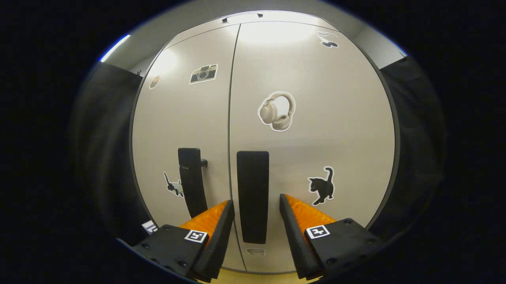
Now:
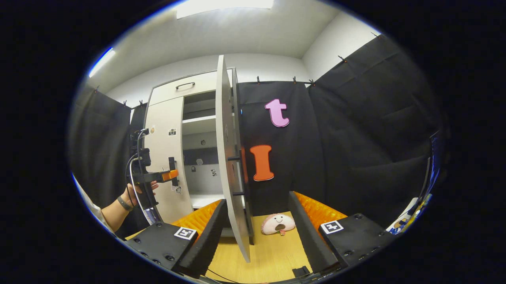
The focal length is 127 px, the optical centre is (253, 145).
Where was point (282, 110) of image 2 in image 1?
hidden
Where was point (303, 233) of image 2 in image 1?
on the gripper
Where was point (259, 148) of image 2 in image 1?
hidden
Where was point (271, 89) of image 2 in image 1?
hidden
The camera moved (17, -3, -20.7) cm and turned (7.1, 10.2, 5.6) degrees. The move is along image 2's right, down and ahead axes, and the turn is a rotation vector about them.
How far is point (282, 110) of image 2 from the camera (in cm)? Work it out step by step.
Match in image 1: hidden, so can't triangulate
Depth ≈ 74.0 cm
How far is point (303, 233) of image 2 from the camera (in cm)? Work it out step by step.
Match in image 1: it moves with the camera, so can't triangulate
Depth ≈ 7.2 cm
